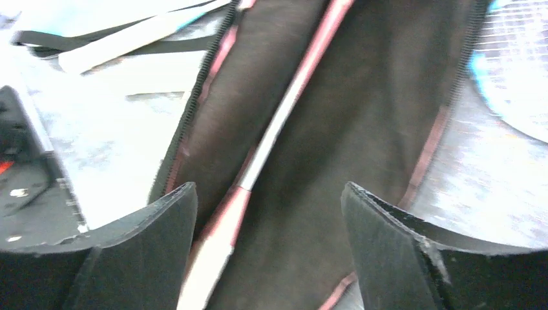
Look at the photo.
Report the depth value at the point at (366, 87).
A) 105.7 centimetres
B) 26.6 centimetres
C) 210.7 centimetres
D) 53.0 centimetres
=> B
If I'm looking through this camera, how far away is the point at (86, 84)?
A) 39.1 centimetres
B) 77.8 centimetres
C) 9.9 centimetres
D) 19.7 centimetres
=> A
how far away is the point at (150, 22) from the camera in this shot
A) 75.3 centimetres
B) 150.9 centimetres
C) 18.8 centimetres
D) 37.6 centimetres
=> D
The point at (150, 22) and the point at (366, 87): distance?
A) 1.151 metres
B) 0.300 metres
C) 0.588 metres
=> B
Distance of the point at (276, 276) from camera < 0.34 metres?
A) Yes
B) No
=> A
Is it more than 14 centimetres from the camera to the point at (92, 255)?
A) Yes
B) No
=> B
